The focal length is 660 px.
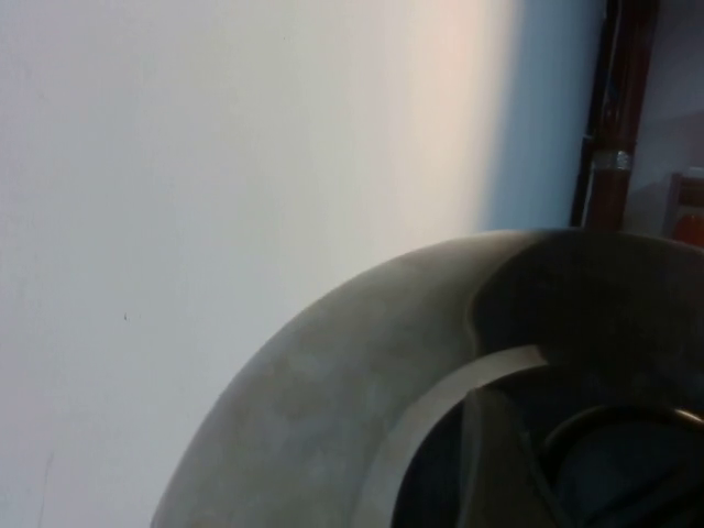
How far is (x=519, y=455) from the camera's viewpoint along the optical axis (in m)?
0.088

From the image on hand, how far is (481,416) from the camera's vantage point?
10.0cm

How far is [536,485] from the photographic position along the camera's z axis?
8.1cm

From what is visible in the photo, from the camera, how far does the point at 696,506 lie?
0.401 ft
